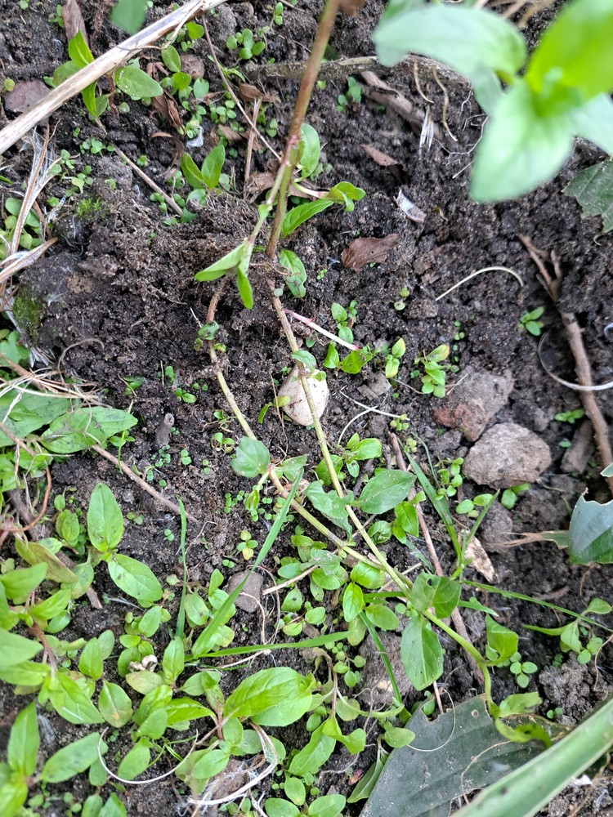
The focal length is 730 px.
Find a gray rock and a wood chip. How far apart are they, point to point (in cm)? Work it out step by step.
Gray rock: at (507, 457), depth ≈ 28.4 cm
Wood chip: at (368, 251), depth ≈ 27.3 cm
Offset across the image ≈ 9.5 cm
Depth offset = 28.4 − 27.3 = 1.1 cm
Straight-line distance = √(offset across the image² + depth offset²) = √(9.5² + 1.1²) = 9.6 cm
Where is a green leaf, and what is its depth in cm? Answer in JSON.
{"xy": [518, 148], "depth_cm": 16.8}
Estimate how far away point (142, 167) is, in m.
0.264
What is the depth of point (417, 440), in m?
0.284
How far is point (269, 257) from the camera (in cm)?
24.9
